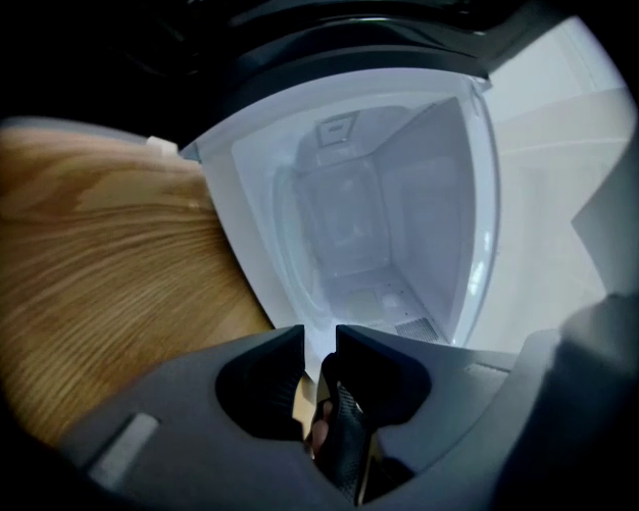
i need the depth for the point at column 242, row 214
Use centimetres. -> 9.3cm
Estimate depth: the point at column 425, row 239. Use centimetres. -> 19.5cm
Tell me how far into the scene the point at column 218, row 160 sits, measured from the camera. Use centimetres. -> 7.8cm
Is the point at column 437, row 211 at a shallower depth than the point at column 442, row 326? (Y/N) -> Y
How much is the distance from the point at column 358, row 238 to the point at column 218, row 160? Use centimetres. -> 31.5cm
